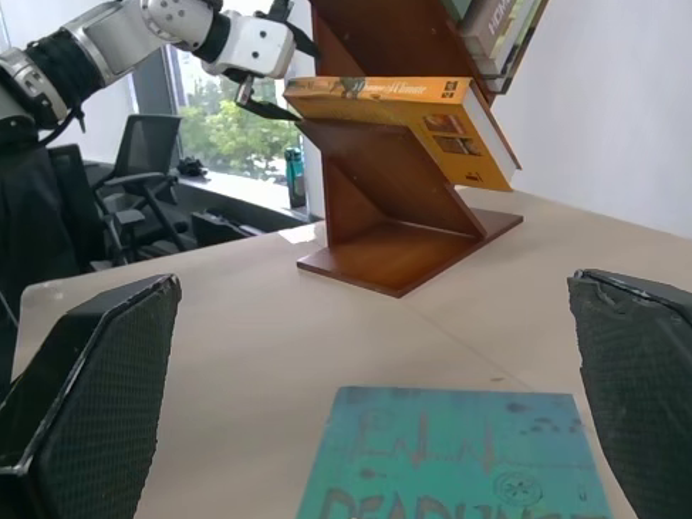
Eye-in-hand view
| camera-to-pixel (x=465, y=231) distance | 0.706 m |
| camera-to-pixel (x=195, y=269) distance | 0.713 m |
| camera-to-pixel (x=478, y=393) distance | 0.398 m |
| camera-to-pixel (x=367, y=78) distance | 0.539 m |
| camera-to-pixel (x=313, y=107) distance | 0.597 m |
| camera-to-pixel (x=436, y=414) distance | 0.382 m |
